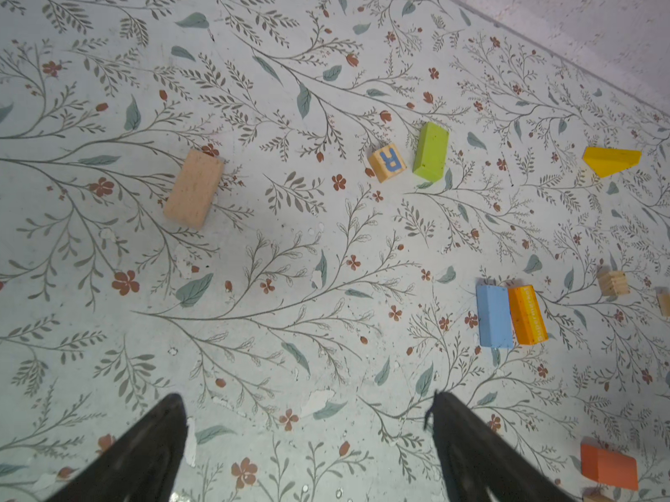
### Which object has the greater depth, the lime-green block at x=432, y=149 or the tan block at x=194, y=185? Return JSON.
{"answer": "lime-green block"}

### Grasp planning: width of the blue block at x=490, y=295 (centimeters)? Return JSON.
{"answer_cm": 3.4}

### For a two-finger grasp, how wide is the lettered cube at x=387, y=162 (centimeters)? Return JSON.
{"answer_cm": 3.5}

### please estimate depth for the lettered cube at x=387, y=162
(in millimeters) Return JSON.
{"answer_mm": 299}

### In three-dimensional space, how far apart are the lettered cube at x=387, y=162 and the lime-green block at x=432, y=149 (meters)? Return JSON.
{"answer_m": 0.065}

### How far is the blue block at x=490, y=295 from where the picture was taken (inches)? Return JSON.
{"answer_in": 11.8}

